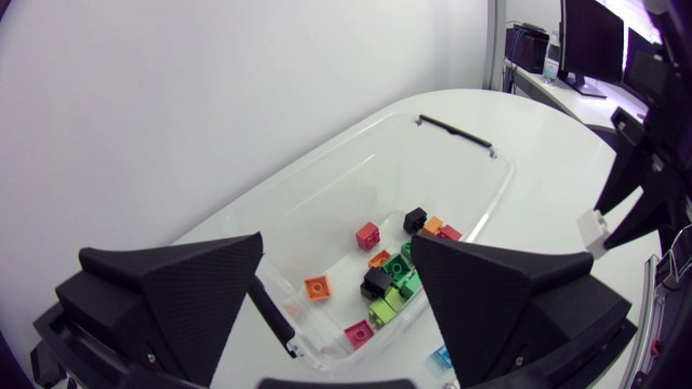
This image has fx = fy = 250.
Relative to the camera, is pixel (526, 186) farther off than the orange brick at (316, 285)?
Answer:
Yes.
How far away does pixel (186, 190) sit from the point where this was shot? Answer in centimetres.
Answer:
It's roughly 43.2 centimetres from the lens.
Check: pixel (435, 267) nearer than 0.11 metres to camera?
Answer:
Yes.
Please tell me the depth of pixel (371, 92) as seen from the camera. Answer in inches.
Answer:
The camera is 26.5 inches from pixel (371, 92).
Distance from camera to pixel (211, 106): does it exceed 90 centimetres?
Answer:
No.
